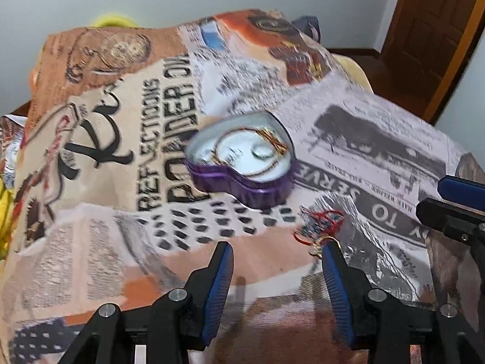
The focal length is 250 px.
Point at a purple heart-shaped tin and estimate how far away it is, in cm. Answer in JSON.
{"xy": [244, 164], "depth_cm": 21.4}
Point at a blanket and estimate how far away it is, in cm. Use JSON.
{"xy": [125, 151], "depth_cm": 23.1}
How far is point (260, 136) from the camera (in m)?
0.236
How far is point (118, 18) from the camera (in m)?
0.838
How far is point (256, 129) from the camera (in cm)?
23.8
